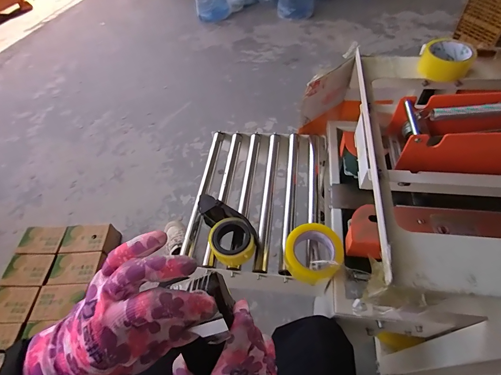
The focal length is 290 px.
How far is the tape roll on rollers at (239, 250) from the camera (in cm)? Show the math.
Edges: (232, 217), (232, 267)
Actual size: about 10.5 cm
Size in pixels = 267 - 217 = 50 px
Depth = focal length * actual size / size in pixels = 290 * 10.5 / 50 = 60.9 cm
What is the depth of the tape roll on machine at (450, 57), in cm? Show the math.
Edges: (418, 60), (474, 60)
Actual size: about 11.9 cm
Size in pixels = 474 - 418 = 56 px
Depth = focal length * actual size / size in pixels = 290 * 11.9 / 56 = 61.6 cm
